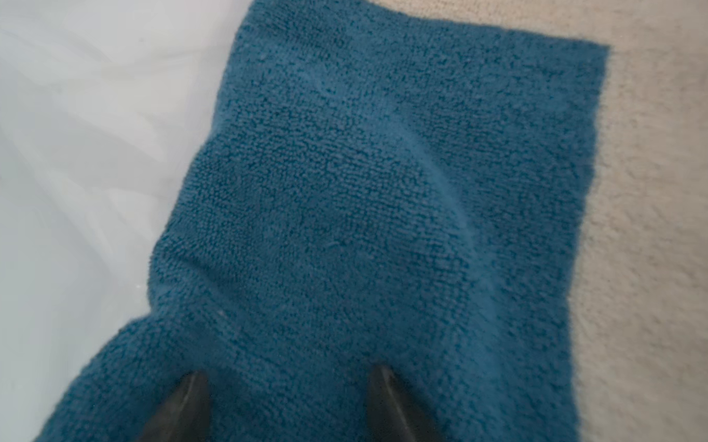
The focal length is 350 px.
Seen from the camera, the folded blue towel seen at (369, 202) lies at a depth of 11 centimeters.
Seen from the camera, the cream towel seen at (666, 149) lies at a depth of 12 centimeters.
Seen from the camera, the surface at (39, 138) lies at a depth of 15 centimeters.
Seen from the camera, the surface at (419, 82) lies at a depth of 13 centimeters.
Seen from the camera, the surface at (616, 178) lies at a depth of 12 centimeters.
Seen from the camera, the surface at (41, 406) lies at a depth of 11 centimeters.
